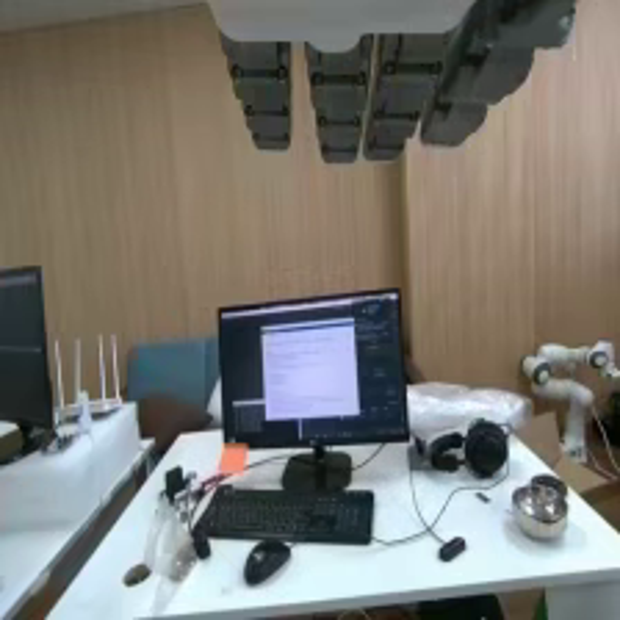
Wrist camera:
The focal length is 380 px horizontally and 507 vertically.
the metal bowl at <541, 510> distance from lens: 0.829 metres.
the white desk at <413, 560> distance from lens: 0.803 metres.
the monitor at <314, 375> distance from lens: 1.105 metres.
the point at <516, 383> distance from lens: 2.648 metres.
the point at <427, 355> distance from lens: 2.613 metres.
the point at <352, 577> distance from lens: 0.780 metres.
